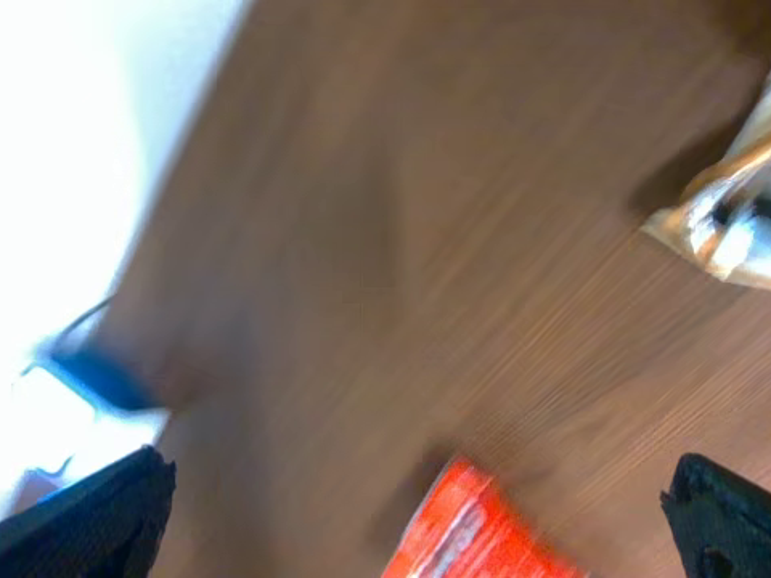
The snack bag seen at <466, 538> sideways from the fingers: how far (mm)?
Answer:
right: 29
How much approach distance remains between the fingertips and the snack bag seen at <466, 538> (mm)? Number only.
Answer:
158
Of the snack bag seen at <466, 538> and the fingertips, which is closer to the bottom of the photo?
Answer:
the snack bag seen at <466, 538>
